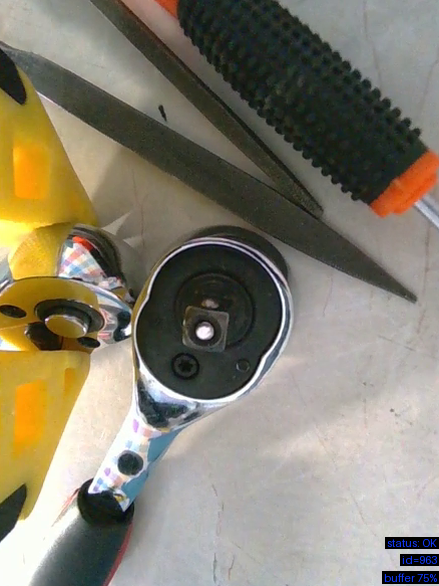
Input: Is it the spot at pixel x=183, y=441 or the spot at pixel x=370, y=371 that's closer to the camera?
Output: It looks like the spot at pixel x=370, y=371 is nearer.
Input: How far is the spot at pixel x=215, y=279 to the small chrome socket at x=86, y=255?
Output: I'd say 1.0 in.
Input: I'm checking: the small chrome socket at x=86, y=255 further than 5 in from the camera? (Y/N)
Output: N
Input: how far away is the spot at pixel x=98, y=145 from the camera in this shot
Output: Estimated at 3.3 in.
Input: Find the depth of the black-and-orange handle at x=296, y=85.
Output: It's roughly 2.2 in from the lens.
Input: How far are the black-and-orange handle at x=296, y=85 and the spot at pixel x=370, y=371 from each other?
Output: About 2.0 in.
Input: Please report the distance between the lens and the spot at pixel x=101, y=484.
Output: Close to 4.0 in.
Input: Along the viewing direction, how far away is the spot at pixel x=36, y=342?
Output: I'd say 2.6 in.
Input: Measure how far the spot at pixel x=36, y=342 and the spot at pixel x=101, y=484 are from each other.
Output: ~2.2 in
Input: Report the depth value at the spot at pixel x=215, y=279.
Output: I'd say 2.5 in.
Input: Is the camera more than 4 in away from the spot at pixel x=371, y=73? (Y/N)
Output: N
